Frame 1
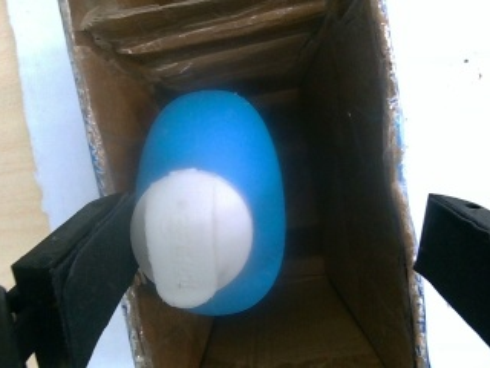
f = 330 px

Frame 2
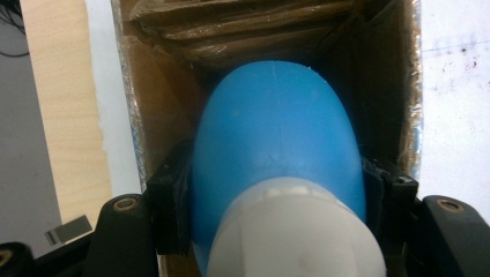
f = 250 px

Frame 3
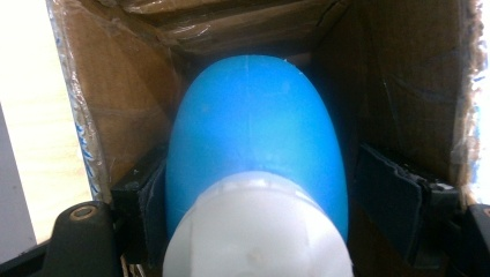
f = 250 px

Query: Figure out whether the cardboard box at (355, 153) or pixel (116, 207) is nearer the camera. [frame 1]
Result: pixel (116, 207)
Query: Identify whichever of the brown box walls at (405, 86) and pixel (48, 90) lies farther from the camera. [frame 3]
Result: pixel (48, 90)
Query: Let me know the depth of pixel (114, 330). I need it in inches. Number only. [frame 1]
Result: 11.6
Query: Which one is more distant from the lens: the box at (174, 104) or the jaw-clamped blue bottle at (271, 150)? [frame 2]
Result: box
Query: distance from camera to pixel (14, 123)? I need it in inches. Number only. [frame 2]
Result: 39.8
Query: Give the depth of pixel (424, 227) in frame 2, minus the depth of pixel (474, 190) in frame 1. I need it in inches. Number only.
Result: -8.2
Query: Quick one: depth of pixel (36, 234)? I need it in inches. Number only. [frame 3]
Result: 10.9
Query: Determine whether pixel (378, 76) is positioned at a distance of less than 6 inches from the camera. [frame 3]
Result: Yes
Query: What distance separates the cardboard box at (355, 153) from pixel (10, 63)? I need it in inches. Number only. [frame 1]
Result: 12.3
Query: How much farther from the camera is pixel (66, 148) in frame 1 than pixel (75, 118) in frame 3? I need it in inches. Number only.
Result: 8.6
